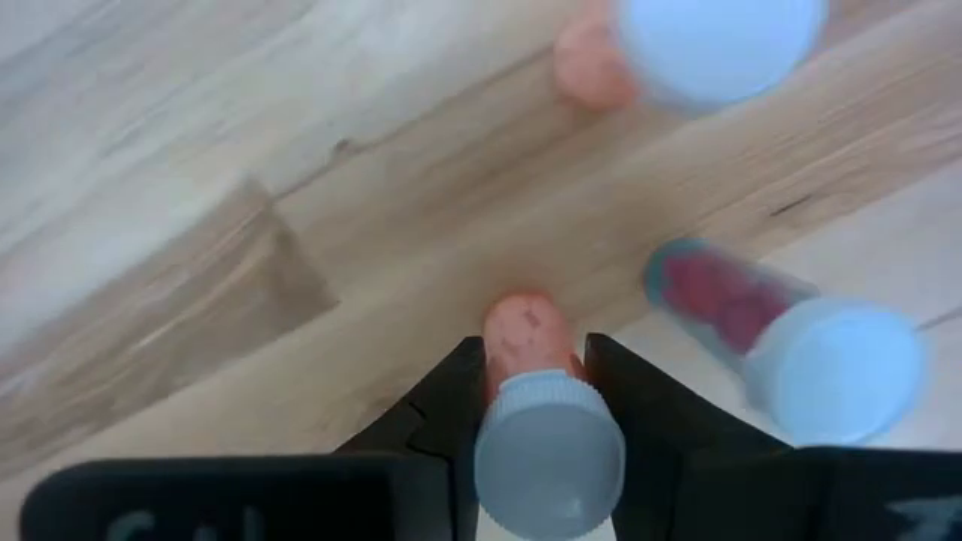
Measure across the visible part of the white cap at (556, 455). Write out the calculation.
Real size ≈ 2.3 cm
Edges: (475, 455), (624, 455)
Apparent size = 624 - 475 = 149 px
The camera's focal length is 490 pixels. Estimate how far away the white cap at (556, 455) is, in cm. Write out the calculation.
Distance = focal length × real size / apparent size = 490 × 2.3 / 149 = 7.6 cm
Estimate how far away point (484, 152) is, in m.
0.128
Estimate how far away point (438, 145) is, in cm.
12.6
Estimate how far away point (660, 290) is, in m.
0.132
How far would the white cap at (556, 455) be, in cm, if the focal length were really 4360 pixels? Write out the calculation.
Distance = focal length × real size / apparent size = 4360 × 2.3 / 149 = 67.3 cm
